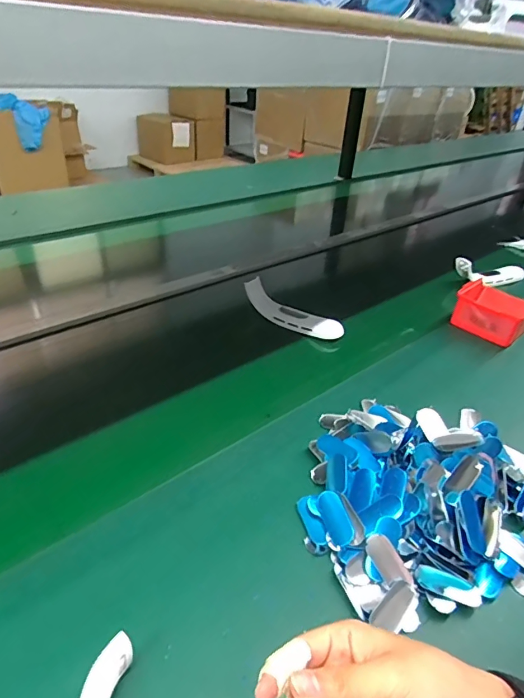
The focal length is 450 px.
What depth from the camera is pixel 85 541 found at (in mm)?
442

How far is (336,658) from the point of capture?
0.275 m

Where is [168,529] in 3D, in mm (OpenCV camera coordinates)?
(-99, 191, 472)

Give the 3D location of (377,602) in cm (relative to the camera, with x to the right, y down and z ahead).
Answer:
(10.4, 23.0, 40.5)

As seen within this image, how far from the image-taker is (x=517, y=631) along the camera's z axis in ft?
1.296

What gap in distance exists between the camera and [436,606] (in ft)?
1.324

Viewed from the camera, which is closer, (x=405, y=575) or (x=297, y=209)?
(x=405, y=575)

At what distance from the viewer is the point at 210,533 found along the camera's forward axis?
1.551ft

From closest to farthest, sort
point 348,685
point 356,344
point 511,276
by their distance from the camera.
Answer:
point 348,685
point 356,344
point 511,276

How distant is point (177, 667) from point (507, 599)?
0.302m

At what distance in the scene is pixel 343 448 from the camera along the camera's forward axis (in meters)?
0.533

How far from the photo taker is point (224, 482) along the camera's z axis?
530 mm

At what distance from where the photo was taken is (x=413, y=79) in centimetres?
74.4

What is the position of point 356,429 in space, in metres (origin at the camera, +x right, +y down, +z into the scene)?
(0.122, 0.104, 0.579)

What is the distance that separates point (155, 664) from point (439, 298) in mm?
860

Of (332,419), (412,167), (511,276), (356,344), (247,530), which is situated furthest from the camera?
(412,167)

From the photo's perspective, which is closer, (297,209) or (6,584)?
(6,584)

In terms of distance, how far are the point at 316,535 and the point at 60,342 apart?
1037 mm

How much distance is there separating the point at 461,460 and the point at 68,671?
412mm

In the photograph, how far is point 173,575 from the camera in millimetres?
431

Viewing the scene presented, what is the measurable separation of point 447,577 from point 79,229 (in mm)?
1335

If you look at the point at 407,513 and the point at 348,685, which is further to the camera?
the point at 407,513

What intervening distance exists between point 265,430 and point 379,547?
0.221 metres
